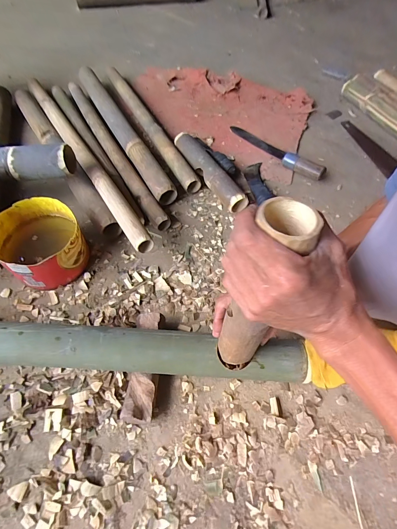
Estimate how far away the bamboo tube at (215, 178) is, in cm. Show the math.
Endpoints: (178, 134), (242, 209)
Actual size ≈ 25.1 cm
Apparent size = sqrt((242 - 178)^2 + (209 - 134)^2) = 99 px
Focal length ≈ 280 px
Depth = focal length * actual size / apparent size = 280 * 25.1 / 99 = 71.0 cm
